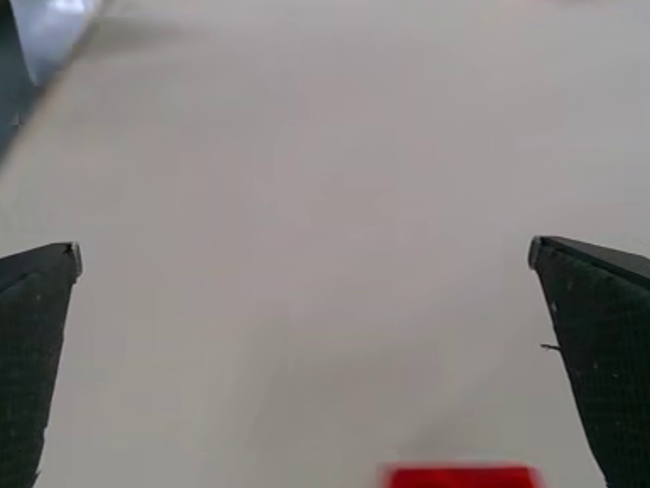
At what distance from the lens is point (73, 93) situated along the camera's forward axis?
0.927 feet

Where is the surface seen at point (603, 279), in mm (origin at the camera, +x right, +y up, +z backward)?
(35, -4, -87)

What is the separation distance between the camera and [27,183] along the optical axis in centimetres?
23.9

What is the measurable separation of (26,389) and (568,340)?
0.238 ft

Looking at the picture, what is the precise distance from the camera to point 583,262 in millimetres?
93

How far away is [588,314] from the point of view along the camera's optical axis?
9.1 centimetres

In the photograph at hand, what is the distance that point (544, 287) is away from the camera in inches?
4.07

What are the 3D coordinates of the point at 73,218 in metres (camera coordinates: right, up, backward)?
(-0.089, 0.009, -0.230)

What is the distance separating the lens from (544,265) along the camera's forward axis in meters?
0.102

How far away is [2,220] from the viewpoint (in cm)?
22.4

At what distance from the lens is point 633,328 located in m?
0.080

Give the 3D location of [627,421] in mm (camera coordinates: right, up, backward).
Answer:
(35, -21, -81)

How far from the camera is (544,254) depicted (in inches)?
4.00
